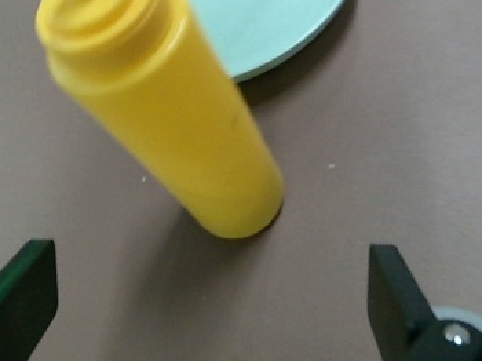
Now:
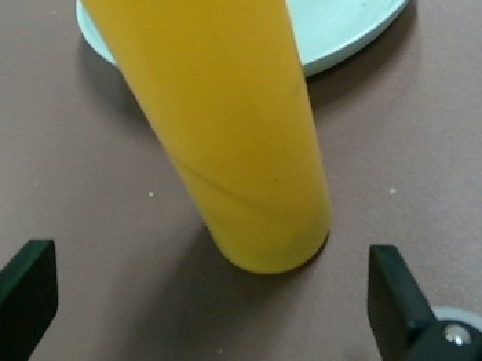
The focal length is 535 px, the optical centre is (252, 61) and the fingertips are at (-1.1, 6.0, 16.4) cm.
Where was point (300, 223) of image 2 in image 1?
[255, 204]
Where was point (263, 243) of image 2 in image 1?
[230, 218]
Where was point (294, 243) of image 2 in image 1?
[253, 216]
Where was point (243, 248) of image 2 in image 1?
[215, 222]
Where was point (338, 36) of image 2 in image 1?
[290, 31]
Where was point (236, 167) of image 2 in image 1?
[200, 179]
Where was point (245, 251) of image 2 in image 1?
[217, 224]
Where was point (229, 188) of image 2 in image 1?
[197, 191]
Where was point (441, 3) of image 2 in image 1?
out of view
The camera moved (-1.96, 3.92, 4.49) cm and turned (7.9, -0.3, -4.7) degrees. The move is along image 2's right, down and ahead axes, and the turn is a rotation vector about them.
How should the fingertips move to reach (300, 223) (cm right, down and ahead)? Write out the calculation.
In image 1: (255, 204)
Lens distortion: small
Corrected for the turn = (255, 204) rotated by (-7.9, 0.3, 4.7) degrees = (243, 286)
Disparity in y = 286 - 223 = 63 px
Pixels from centre = 286 - 61 = 225 px
Depth = (focal length * move down - pixels from centre * move ahead) / disparity = (535 * 3.92 - 225 * 4.49) / 63 = (2097.2 - 1010.25) / 63 = 1086.95 / 63 = 17.3 cm
Right of the camera = (x - centre x) * depth / focal length = (300 - 252) * 17.3 / 535 = 1.6 cm
Down from the camera = (y - centre y) * depth / focal length = (223 - 61) * 17.3 / 535 = 5.2 cm
Offset = (right, down, depth) - fingertips = (1.6, 5.2, 17.3) - (-1.1, 6.0, 16.4) = (2.7, -0.8, 0.9) cm
If I closed now, would that point be between the fingertips? maybe
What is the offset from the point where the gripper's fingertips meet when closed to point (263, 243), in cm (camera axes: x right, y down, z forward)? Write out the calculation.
In image 1: (230, 218)
Lens distortion: small
Corrected for the turn = (230, 218) rotated by (-7.9, 0.3, 4.7) degrees = (215, 300)
Disparity in y = 300 - 243 = 57 px
Pixels from centre = 300 - 61 = 239 px
Depth = (focal length * move down - pixels from centre * move ahead) / disparity = (535 * 3.92 - 239 * 4.49) / 57 = (2097.2 - 1073.11) / 57 = 1024.09 / 57 = 18.0 cm
Right of the camera = (x - centre x) * depth / focal length = (263 - 252) * 18.0 / 535 = 0.4 cm
Down from the camera = (y - centre y) * depth / focal length = (243 - 61) * 18.0 / 535 = 6.1 cm
Offset = (right, down, depth) - fingertips = (0.4, 6.1, 18.0) - (-1.1, 6.0, 16.4) = (1.5, 0.1, 1.6) cm
If I closed now, would that point be between the fingertips? no
